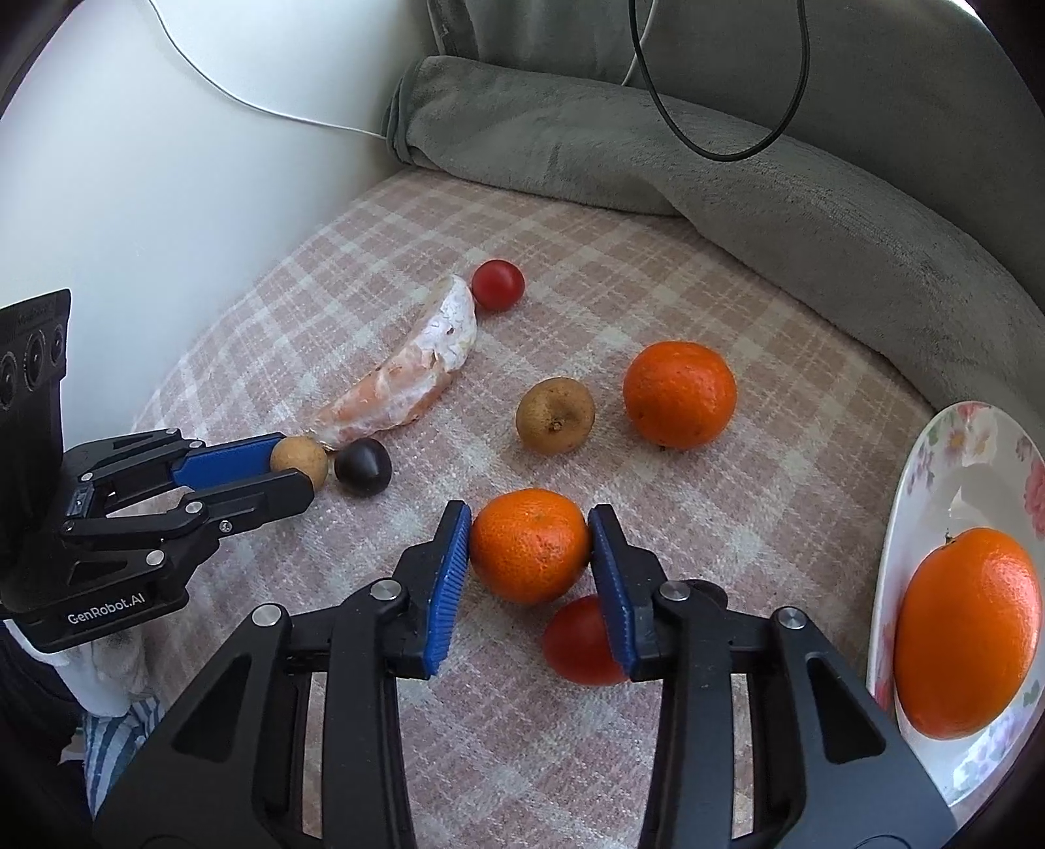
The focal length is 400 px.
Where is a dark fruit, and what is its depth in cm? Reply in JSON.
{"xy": [360, 464], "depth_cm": 14.9}
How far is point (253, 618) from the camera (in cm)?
6.0
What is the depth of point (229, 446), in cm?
14.1
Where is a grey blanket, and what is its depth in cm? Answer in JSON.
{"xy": [833, 204], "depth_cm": 12.4}
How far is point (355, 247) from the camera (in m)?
0.251
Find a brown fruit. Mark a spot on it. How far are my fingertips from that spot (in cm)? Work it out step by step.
Where the fingertips would meet: pixel (528, 523), depth ≈ 12.9 cm
Brown fruit: pixel (556, 411), depth ≈ 13.5 cm
Forward = object depth - fingertip depth = 13.5 - 12.9 = 0.6 cm
Right of the fingertips ≈ 1.0 cm
Down from the fingertips ≈ -3.7 cm
Total distance = √(forward² + right² + down²) = √(0.6² + 1.0² + (-3.7)²) = 3.9 cm
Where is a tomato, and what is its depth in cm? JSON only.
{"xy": [575, 644], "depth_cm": 9.7}
